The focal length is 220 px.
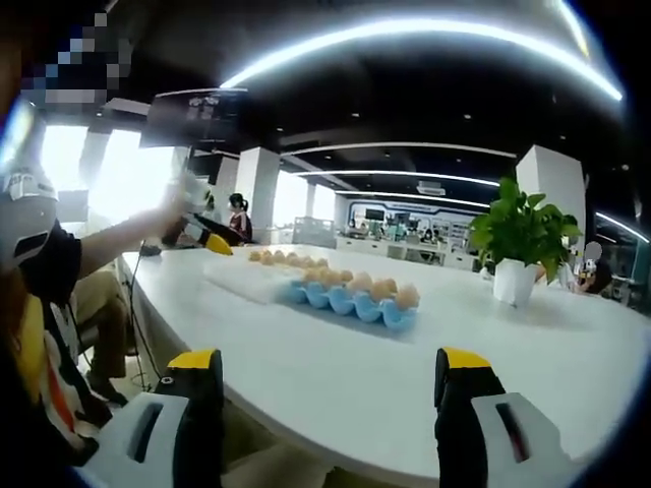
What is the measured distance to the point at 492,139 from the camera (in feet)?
7.89

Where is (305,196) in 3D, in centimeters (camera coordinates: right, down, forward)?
(-68.5, -144.9, 560.6)

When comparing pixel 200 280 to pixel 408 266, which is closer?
pixel 200 280

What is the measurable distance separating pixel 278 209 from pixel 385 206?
112.03 inches

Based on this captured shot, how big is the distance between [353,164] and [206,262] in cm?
504.9

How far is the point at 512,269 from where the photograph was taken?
1.450ft

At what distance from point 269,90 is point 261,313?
3109 millimetres

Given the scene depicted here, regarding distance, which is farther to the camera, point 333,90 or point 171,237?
point 333,90

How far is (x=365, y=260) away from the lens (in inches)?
41.41

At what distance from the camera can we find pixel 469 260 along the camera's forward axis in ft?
7.83

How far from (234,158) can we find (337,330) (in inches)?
217.79

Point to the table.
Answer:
(570, 356)

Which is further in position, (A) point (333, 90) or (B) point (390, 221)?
(B) point (390, 221)

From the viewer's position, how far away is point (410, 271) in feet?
2.84

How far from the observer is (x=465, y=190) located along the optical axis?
16.220ft

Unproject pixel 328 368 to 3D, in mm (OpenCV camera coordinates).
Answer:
(-3, 129, 210)

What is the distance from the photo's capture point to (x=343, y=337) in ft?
0.94

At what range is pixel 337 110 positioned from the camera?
2.74 meters
